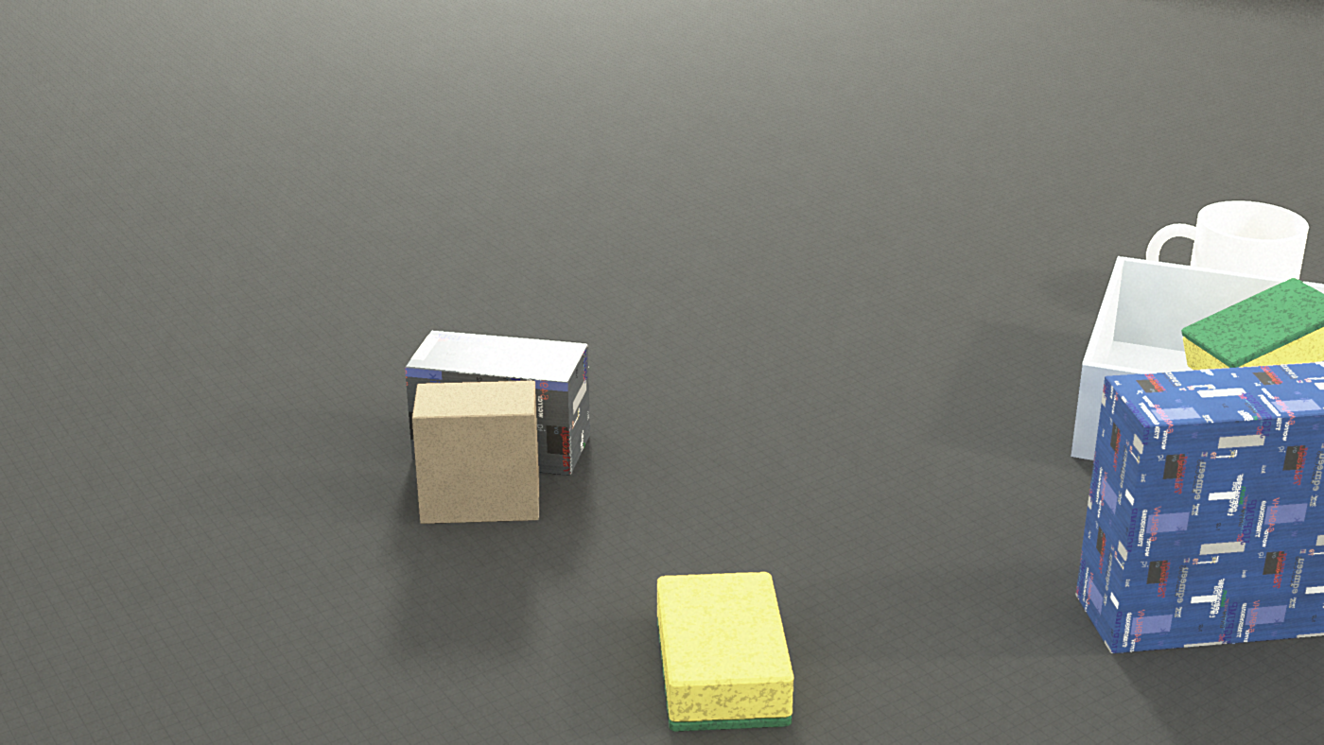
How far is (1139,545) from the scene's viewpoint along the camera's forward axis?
3.276ft

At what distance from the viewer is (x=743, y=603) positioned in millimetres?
1021

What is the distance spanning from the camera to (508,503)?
115.8 cm

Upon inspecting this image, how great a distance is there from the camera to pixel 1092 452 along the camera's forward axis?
1235 millimetres

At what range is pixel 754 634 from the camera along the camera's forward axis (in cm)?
99.4

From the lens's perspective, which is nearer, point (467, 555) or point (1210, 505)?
point (1210, 505)

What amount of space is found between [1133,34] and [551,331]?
3.601ft

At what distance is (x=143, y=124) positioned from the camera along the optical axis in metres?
1.882

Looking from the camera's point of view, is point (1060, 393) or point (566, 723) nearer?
point (566, 723)

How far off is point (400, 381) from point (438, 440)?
0.224 m

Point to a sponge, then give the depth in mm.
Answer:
(1261,330), 1225 mm

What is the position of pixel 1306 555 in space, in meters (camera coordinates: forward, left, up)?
(1.018, -0.382, -0.108)

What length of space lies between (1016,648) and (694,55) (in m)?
1.215

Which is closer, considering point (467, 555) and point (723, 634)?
point (723, 634)

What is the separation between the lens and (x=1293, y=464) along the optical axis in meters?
0.987

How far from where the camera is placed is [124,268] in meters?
1.538

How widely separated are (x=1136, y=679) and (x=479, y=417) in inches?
17.38

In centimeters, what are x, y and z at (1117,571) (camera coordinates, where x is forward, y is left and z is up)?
(101.5, -26.9, -11.7)
